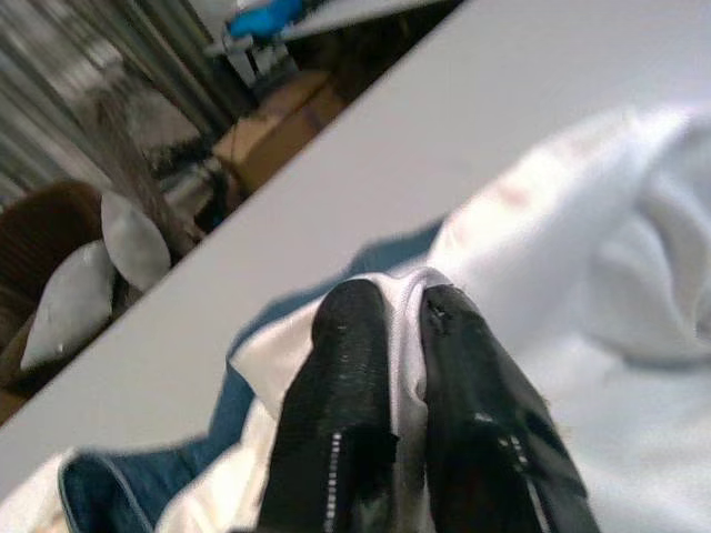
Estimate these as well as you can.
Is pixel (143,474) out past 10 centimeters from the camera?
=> yes
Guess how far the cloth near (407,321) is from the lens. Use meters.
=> ~0.081 meters
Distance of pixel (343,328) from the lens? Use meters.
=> ~0.073 meters
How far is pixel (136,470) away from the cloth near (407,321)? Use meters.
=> ~0.187 meters
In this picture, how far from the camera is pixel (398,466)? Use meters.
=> ~0.065 meters
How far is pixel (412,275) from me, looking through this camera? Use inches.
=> ~3.7 inches
